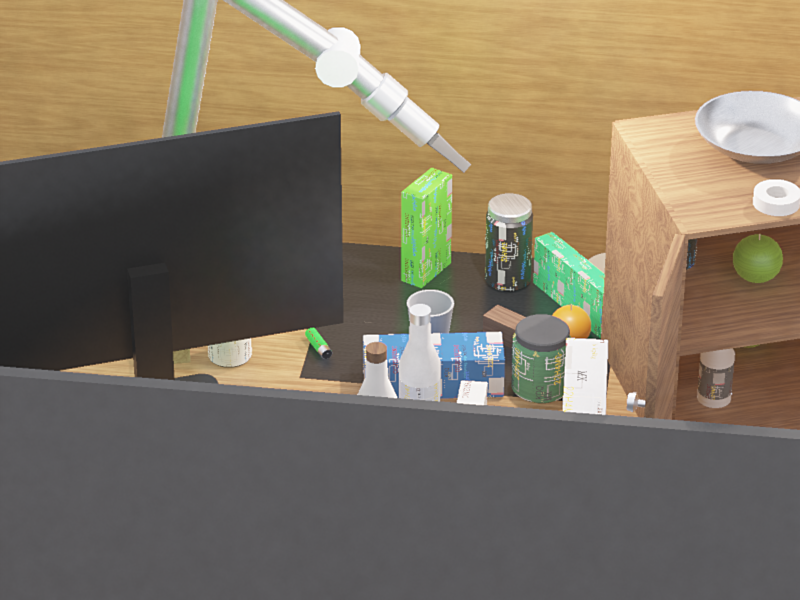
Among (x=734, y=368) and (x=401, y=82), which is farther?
(x=401, y=82)

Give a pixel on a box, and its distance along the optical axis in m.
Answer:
(426, 227), 4.198 m

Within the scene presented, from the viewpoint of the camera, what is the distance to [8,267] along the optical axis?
3.737 m

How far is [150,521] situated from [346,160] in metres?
1.047

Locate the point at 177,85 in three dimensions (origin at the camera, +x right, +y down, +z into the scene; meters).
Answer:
(-0.329, -0.317, 3.935)

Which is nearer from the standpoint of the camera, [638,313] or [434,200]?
[638,313]

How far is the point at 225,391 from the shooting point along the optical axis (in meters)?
3.542

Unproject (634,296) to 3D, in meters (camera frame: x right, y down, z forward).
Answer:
(0.344, -0.005, 3.902)

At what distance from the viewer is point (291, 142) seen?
3.758m

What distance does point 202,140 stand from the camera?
371.4cm

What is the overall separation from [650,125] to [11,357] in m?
0.985

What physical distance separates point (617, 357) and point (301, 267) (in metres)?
0.515

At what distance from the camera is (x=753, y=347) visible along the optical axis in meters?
4.102

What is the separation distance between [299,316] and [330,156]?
272mm

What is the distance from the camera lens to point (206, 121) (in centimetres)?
453.2

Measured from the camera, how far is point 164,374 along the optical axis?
3883 mm

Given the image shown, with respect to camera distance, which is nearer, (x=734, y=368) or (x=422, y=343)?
(x=422, y=343)

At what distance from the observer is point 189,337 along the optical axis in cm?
389.3
